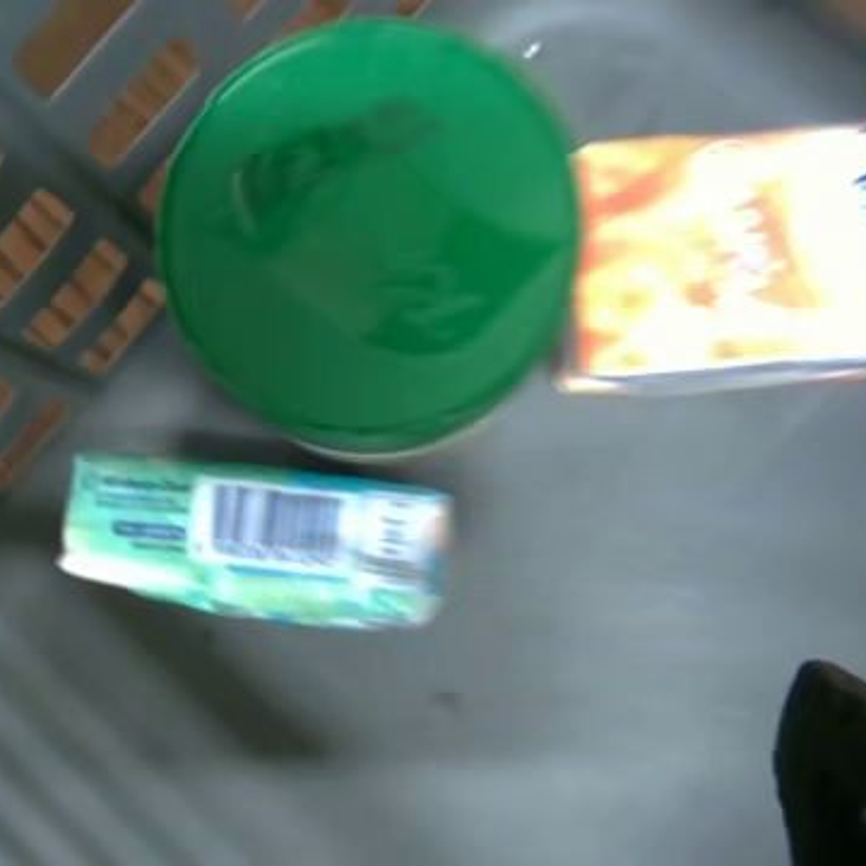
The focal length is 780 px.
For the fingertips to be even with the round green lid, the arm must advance 5.3 centimeters.
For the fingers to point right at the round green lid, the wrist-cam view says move up.
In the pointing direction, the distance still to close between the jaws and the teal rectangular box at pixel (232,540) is 6.1 centimeters.
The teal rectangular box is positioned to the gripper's left.
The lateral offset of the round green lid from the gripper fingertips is 0.8 centimeters right.
